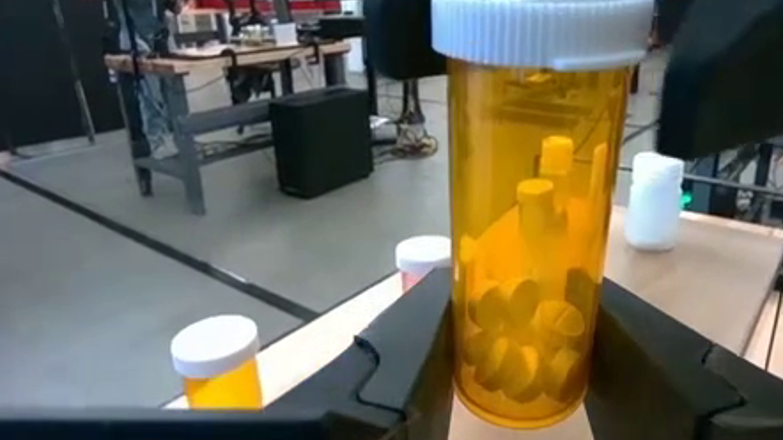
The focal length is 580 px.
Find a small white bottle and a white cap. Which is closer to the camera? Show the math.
Small white bottle: pixel (658, 199), depth ≈ 37.7 cm
White cap: pixel (542, 27), depth ≈ 6.6 cm
Comparison: 6.6 < 37.7
Closer: white cap
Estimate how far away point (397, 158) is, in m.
4.107
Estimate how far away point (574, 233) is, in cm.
8.0
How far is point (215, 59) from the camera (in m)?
2.982
